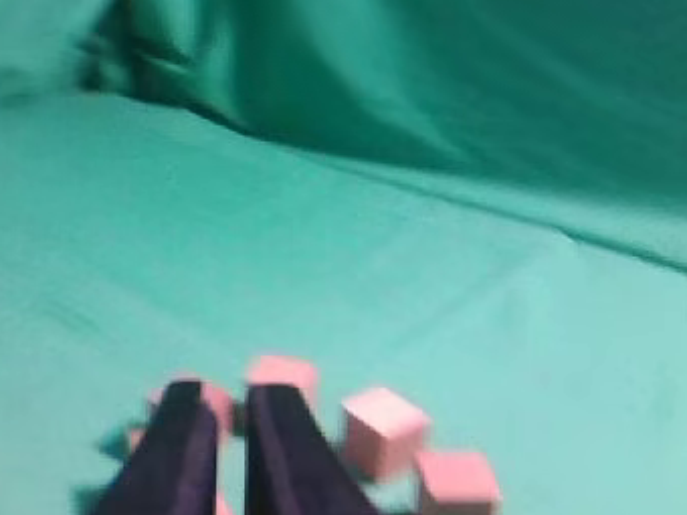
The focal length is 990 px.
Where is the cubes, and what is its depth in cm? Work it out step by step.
Pixel: (384, 429)
Opposite edges: (385, 388), (385, 481)
Size in pixels = 481 - 388 = 93 px
True size: about 4.5 cm
Depth = focal length * true size / size in pixels = 990 * 4.5 / 93 = 47.9 cm
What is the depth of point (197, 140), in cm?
98.6
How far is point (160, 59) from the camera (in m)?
1.08
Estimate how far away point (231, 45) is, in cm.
102.0
